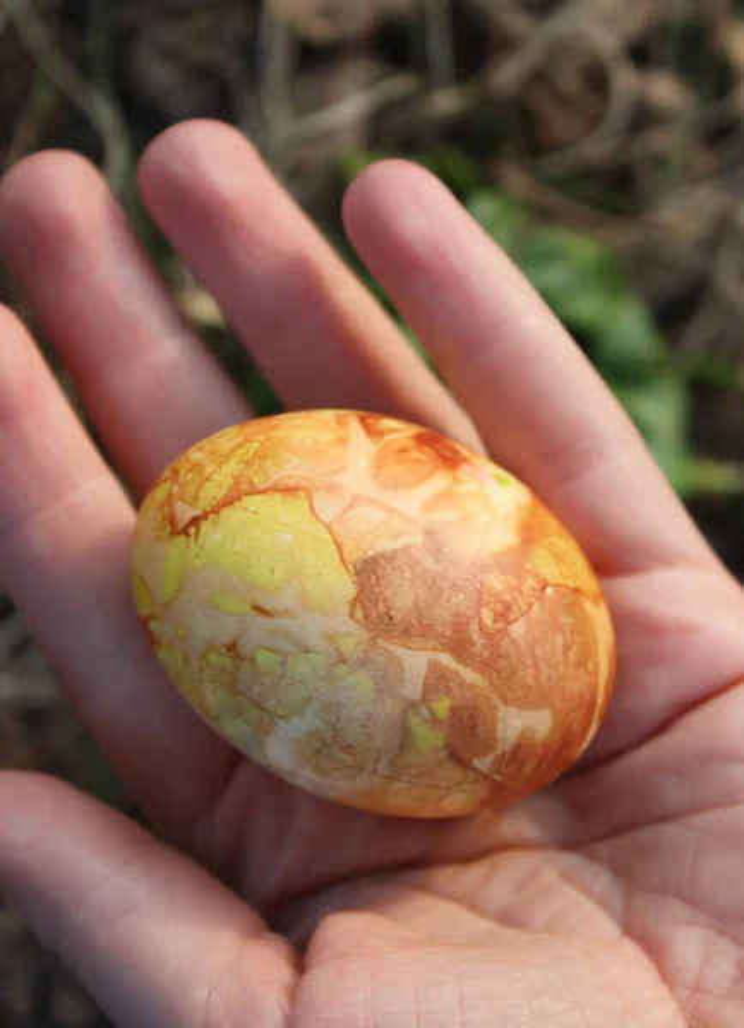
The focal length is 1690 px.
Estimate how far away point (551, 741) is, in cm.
19.1
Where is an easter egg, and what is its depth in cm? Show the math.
Position in the image: (372, 612)
Opposite edges: (146, 499), (599, 722)
Size in the image = √((599 - 146)² + (722 - 499)²) = 505 px
True size ≈ 5.6 cm
Distance from the camera = focal length × true size / size in the image = 1690 × 5.6 / 505 = 18.7 cm
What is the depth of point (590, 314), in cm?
27.3
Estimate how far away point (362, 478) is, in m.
0.189
